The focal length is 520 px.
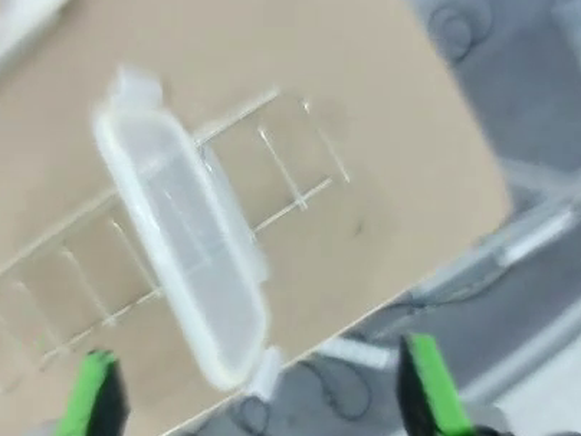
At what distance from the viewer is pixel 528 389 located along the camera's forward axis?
1.647m

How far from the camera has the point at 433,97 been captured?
1.460 feet

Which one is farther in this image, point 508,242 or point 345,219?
point 508,242

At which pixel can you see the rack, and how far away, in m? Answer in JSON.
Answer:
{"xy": [89, 285], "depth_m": 0.429}

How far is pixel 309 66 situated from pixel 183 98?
0.109m

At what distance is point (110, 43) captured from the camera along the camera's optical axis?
15.89 inches

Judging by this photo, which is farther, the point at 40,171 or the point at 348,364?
the point at 348,364

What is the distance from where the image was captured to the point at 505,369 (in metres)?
1.628

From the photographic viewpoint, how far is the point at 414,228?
1.516 feet

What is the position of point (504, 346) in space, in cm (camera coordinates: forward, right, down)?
(161.3, 71.7, 42.2)

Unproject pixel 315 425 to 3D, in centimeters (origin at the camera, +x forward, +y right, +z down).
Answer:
(153.9, 8.0, 64.4)

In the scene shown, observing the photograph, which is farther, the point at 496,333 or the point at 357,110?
the point at 496,333

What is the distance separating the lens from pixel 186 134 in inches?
16.59

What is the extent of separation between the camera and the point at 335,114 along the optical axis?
43.6cm

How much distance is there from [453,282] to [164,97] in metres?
1.318

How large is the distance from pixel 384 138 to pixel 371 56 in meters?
0.072

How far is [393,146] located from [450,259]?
4.72 inches

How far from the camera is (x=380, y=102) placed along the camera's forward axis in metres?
0.440

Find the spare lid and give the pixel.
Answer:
(180, 243)
